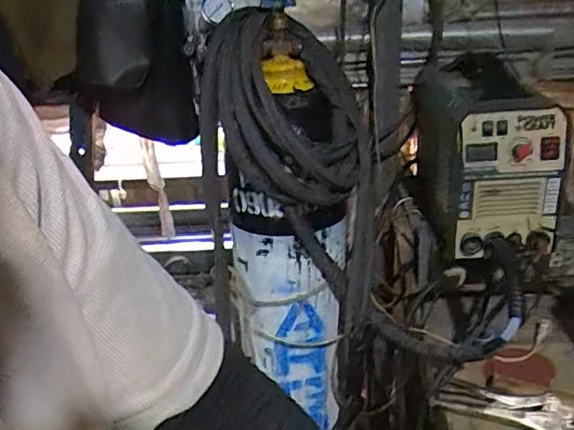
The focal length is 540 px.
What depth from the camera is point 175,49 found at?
0.817 meters

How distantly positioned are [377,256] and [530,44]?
0.541 meters

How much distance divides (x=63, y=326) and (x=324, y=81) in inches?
27.56

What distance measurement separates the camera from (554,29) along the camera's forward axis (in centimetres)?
108.9

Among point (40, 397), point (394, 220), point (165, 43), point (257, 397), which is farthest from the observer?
point (394, 220)

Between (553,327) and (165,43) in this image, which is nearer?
(165,43)

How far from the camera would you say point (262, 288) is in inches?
37.28

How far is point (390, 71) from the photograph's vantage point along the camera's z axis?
1085 millimetres

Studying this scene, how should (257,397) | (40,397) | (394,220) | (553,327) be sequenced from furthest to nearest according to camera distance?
(394,220) → (553,327) → (257,397) → (40,397)

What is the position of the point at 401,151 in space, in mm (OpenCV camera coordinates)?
(256, -141, 1196)

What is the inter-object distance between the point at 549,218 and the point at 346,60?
1.519ft

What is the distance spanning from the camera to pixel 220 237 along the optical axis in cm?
95.1

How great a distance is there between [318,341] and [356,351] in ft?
0.232

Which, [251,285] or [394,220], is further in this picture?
[394,220]

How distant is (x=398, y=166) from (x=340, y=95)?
409 millimetres

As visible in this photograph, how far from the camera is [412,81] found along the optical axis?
1070 mm

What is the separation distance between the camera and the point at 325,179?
2.655 feet

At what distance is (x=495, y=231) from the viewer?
0.825 m

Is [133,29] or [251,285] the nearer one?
[133,29]

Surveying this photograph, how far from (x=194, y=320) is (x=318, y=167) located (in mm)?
504

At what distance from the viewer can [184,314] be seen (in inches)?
12.59

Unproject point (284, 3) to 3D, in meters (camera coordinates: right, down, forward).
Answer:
(-0.003, -0.303, 0.784)

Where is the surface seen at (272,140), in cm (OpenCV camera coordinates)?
(-2.1, -10.7, 78.1)
